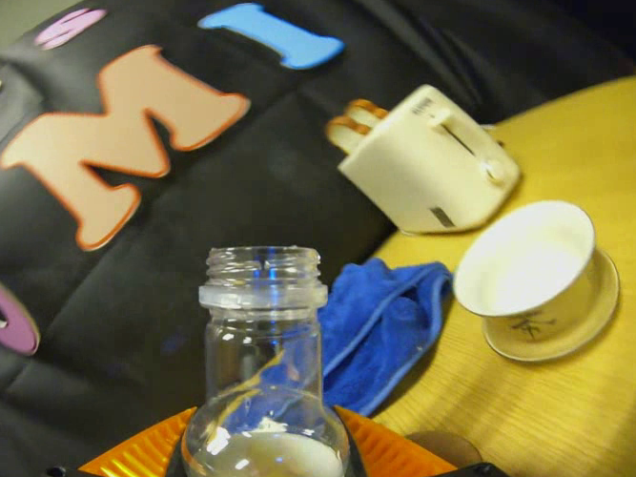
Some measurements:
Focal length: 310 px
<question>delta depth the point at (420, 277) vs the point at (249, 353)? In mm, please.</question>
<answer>about 203 mm</answer>
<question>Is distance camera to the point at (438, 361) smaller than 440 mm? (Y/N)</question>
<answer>Y</answer>
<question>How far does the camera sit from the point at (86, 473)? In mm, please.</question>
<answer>about 43 mm</answer>
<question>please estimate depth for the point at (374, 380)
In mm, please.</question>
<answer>about 231 mm</answer>
